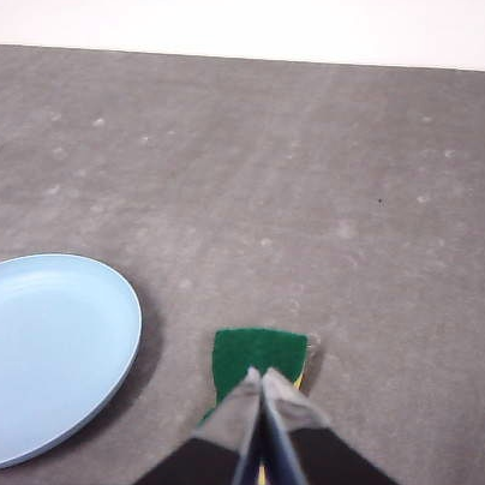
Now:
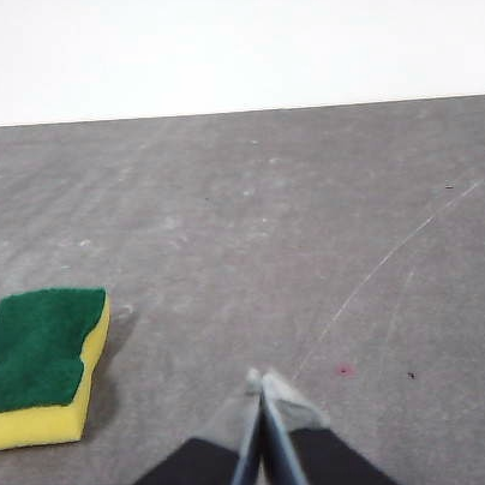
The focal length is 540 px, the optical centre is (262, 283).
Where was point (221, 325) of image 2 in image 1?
[405, 378]
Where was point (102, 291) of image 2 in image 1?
[304, 337]
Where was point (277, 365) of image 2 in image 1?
[462, 439]
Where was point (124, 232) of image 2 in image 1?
[301, 234]
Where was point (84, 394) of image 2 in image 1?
hidden
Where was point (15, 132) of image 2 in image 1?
[175, 65]
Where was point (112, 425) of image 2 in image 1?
hidden
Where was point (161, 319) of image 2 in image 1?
[348, 359]
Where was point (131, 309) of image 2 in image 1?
[318, 339]
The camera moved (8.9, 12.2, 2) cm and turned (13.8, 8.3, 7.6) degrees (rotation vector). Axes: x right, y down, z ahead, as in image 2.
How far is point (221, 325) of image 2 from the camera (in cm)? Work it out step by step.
In image 1: (405, 378)
Lens distortion: small
Without the rotation = (405, 378) rotated by (-13.8, -8.3, -7.6) degrees = (351, 499)
Disparity in y = 499 - 325 = 174 px
Pixels from centre = 499 - 283 = 216 px
Depth = (focal length × move down - pixels from centre × move ahead) / disparity = (540 × 12.2 - 216 × 2) / 174 = (6588 - 432) / 174 = 6156 / 174 = 35.4 cm
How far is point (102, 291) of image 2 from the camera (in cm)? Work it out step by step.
In image 1: (304, 337)
Lens distortion: small
Without the rotation = (304, 337) rotated by (-13.8, -8.3, -7.6) degrees = (242, 473)
Disparity in y = 473 - 291 = 182 px
Pixels from centre = 473 - 283 = 190 px
Depth = (focal length × move down - pixels from centre × move ahead) / disparity = (540 × 12.2 - 190 × 2) / 182 = (6588 - 380) / 182 = 6208 / 182 = 34.1 cm
